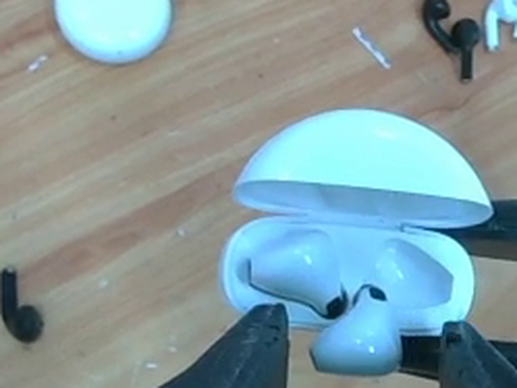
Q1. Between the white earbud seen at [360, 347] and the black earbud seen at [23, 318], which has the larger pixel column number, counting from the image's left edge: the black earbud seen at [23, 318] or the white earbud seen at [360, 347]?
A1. the white earbud

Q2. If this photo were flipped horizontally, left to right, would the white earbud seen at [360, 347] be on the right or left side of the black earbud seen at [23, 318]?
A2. left

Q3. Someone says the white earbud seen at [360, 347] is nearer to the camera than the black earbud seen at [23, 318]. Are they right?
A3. yes

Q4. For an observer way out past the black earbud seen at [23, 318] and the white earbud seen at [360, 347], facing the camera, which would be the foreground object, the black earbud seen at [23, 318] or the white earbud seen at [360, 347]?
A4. the black earbud

